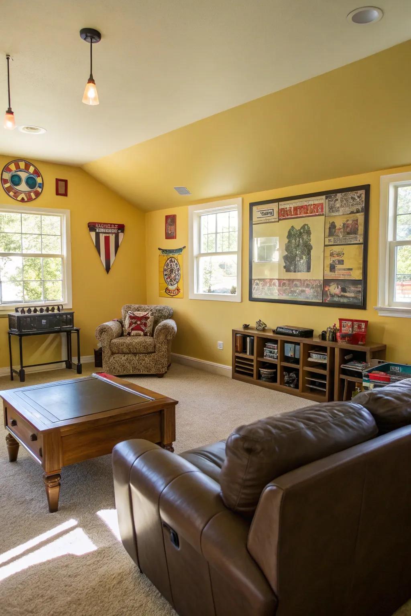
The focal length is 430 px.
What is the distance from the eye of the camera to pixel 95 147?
4.97 metres

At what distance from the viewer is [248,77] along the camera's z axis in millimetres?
3123

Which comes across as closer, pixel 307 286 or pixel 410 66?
pixel 410 66

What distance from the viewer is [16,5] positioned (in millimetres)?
2293

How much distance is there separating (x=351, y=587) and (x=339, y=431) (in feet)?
1.58

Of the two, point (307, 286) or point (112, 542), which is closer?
point (112, 542)

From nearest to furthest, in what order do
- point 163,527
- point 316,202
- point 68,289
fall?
point 163,527 < point 316,202 < point 68,289

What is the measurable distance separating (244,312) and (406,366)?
7.04 ft

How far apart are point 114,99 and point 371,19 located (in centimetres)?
204

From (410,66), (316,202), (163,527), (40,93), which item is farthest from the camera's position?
(316,202)

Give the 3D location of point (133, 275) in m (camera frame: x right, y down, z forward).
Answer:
(-1.10, -0.50, 6.54)

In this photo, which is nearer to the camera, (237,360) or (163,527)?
(163,527)

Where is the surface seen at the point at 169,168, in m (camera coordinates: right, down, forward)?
(-0.44, -1.69, 5.16)

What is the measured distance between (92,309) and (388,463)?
5.31 meters

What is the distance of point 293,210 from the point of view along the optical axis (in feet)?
15.0

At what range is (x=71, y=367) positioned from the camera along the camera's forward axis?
5.74 m

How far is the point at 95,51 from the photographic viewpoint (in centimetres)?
278

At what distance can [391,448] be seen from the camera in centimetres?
132

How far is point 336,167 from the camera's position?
158 inches

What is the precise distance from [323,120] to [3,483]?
3.57 m

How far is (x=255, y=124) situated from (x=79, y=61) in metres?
1.61

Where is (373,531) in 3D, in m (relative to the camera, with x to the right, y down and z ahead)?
(0.52, 0.70, 1.33)

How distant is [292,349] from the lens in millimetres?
4398
